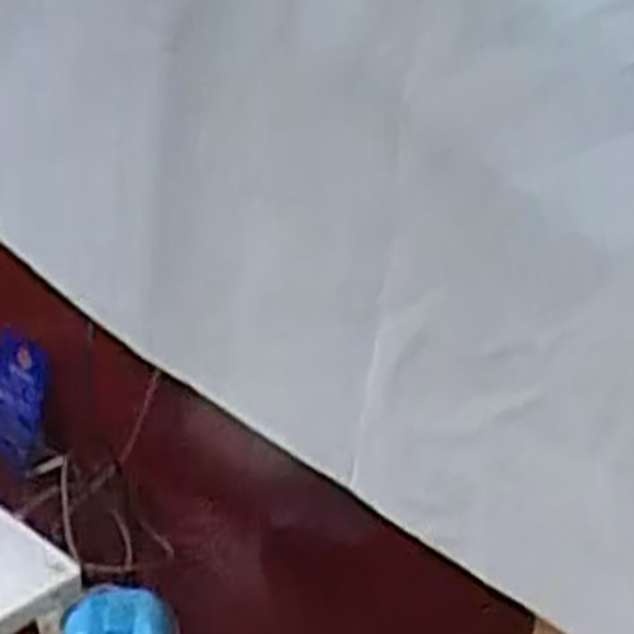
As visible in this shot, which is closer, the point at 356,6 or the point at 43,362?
the point at 356,6

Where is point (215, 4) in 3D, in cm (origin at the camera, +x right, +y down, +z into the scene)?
(-8.8, -27.2, 103.0)

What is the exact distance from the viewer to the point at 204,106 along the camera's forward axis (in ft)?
4.338

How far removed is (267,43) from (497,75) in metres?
0.439

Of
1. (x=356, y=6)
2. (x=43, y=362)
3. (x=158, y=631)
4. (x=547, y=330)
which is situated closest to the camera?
(x=547, y=330)

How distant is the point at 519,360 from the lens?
66.3 centimetres

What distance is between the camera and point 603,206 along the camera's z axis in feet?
2.019

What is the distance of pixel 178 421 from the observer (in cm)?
127.7

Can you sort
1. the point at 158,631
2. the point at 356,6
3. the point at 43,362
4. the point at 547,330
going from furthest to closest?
the point at 43,362
the point at 158,631
the point at 356,6
the point at 547,330

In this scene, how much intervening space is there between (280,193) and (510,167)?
2.638 ft

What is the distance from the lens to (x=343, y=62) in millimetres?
1035

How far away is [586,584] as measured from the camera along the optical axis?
0.684 meters

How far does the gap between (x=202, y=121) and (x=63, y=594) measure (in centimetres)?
55.1

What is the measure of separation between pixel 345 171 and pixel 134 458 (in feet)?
1.292

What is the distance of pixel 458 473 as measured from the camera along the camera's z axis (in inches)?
28.81

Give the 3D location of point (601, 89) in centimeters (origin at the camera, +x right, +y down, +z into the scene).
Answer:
(15.0, -11.9, 61.3)

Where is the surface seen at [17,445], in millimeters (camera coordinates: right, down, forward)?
(-384, 166, 1517)

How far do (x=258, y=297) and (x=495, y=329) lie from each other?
110.4 centimetres

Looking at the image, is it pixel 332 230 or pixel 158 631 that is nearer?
pixel 158 631

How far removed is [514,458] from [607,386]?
8.7 centimetres

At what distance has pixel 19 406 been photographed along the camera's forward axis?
1493 millimetres

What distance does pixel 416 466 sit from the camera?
755 millimetres

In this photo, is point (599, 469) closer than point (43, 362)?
Yes
